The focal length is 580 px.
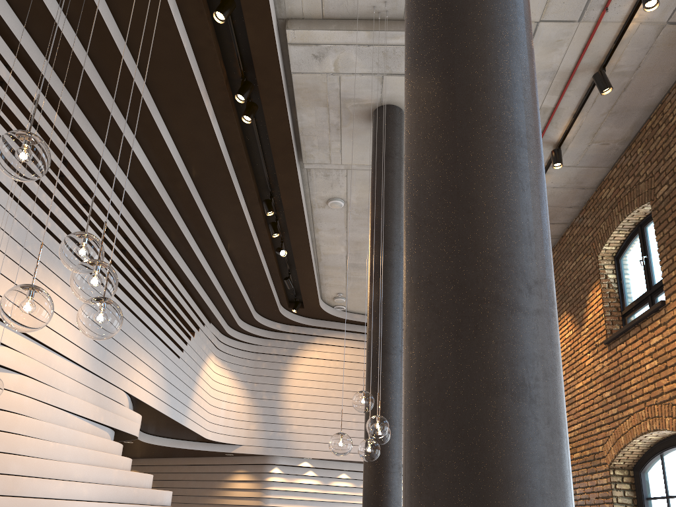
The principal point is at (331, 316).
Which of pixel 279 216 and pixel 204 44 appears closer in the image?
pixel 204 44

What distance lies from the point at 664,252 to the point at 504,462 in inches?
256

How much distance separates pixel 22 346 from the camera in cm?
541

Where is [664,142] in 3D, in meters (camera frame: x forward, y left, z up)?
(6.72, -3.85, 2.01)

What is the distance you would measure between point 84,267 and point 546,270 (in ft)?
5.20

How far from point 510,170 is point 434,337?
46 centimetres

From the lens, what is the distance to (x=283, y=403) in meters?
13.5

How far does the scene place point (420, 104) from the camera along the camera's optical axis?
1.57 m

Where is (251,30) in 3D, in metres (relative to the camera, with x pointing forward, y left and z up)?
(5.82, 0.80, 2.86)

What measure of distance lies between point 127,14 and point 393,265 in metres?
3.53

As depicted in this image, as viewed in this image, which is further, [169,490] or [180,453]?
[169,490]

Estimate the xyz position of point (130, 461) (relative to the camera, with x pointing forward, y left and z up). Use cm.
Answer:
(710, 245, -176)

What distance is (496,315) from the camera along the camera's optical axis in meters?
1.28

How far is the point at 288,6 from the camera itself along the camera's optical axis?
18.9 feet

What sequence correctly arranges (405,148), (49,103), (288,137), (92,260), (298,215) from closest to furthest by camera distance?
(405,148)
(92,260)
(49,103)
(288,137)
(298,215)

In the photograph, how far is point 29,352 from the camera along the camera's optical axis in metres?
5.54

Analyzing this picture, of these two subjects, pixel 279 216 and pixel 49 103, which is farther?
pixel 279 216

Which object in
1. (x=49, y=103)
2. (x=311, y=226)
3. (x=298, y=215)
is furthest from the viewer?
(x=311, y=226)

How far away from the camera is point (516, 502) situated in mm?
1150

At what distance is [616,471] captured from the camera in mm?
7827

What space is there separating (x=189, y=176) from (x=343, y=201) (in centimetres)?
247

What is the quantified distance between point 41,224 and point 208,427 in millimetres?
7409

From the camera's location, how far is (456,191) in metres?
1.41
